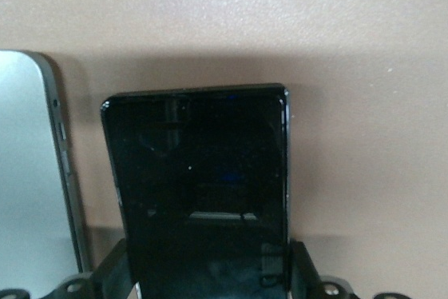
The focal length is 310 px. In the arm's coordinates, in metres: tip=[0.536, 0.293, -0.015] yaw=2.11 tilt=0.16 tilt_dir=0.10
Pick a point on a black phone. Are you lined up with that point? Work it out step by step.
Black phone: pixel (205, 202)
Going straight down, the gripper lands at: (214, 252)
Offset right in the picture ≈ 0.001 m
Offset up in the picture ≈ 0.043 m
Picture right, in the arm's axes = (cos(yaw), sin(yaw)) = (cos(2.11), sin(2.11)) = (-0.513, 0.858)
Picture up, in the arm's axes = (-sin(yaw), cos(yaw)) = (-0.858, -0.513)
Move = offset right × picture right + offset up × picture up = 0.001 × (-0.513, 0.858) + 0.043 × (-0.858, -0.513) = (-0.037, -0.021) m
Target = tip + move = (0.536, 0.293) + (-0.037, -0.021) = (0.499, 0.272) m
Distance to move = √((-0.037)² + (-0.021)²) = 0.043 m
Lined up (within 0.02 m)? 0.043 ≥ 0.02, so no
